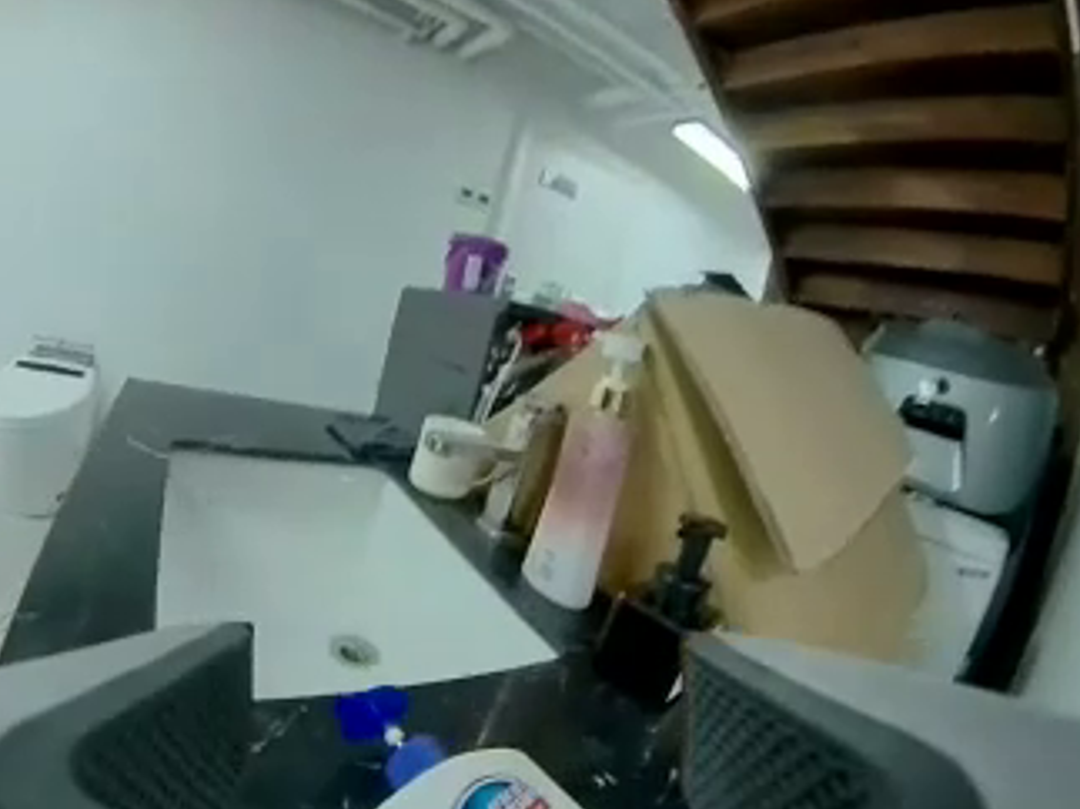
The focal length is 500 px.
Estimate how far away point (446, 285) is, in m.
1.29
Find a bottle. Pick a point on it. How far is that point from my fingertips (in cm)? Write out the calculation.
Where the fingertips would meet: at (439, 627), depth ≈ 10.7 cm
Bottle: at (566, 549), depth ≈ 44.7 cm
Forward = object depth - fingertip depth = 44.7 - 10.7 = 34.0 cm
Right of the fingertips ≈ 9.5 cm
Down from the fingertips ≈ 9.4 cm
Straight-line distance = sqrt(forward^2 + right^2 + down^2) = sqrt(34.0^2 + 9.5^2 + 9.4^2) = 36.5 cm
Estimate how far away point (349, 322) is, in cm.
249.1
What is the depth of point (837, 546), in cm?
35.0
